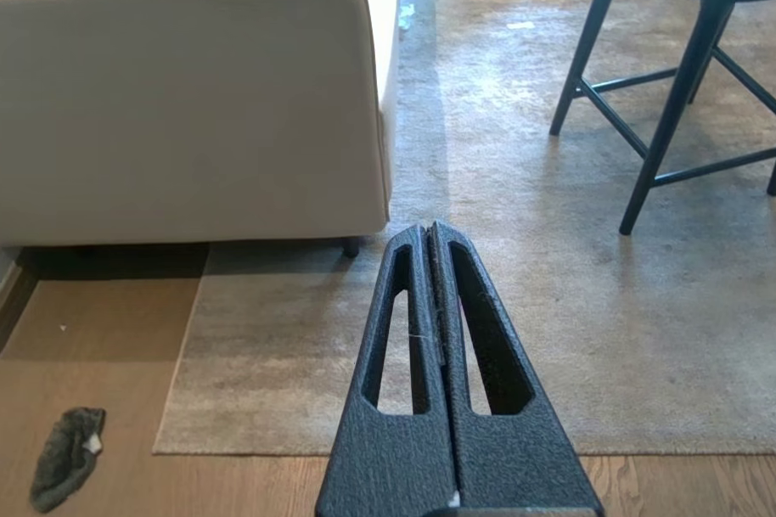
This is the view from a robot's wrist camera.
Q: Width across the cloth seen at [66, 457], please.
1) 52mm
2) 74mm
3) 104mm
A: 3
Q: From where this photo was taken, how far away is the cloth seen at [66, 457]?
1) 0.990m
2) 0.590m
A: 1
